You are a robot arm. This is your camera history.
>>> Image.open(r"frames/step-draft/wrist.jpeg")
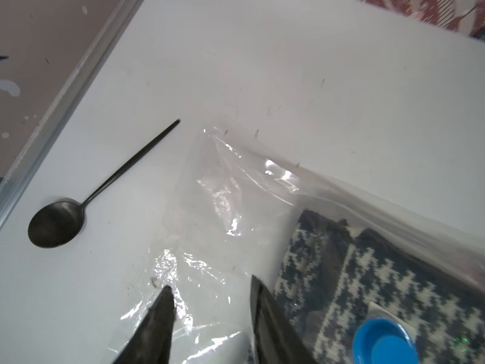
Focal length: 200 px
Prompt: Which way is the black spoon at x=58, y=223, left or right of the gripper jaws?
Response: It's left for the black spoon at x=58, y=223.

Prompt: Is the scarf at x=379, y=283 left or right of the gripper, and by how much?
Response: That's 0.152 m right.

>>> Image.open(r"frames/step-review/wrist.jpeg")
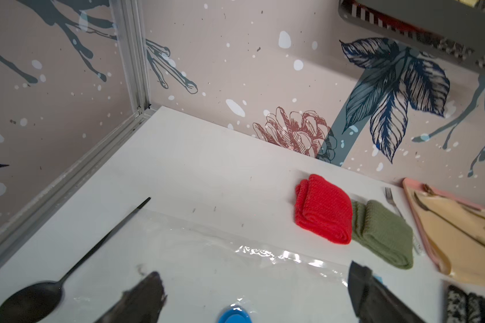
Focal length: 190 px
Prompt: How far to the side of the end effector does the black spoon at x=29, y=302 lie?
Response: About 0.277 m left.

